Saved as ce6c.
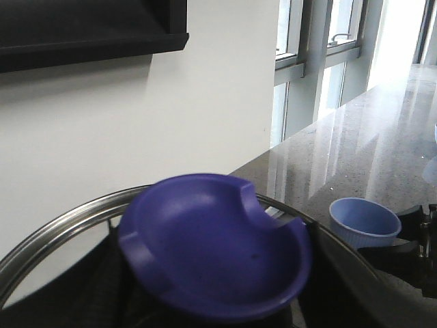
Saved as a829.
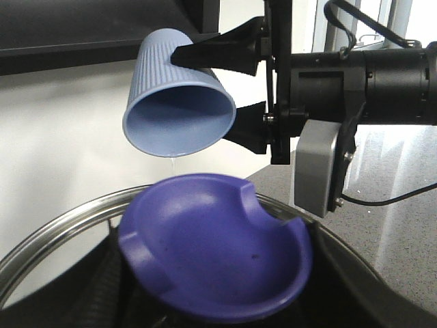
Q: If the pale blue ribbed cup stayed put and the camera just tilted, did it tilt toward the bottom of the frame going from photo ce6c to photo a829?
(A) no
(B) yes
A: (B) yes
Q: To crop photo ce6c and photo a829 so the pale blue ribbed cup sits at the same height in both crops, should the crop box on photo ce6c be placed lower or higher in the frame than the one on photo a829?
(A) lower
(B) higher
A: (A) lower
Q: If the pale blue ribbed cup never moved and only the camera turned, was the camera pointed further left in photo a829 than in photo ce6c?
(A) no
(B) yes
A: (A) no
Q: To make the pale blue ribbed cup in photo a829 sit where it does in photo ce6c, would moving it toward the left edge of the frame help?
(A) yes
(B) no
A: (B) no
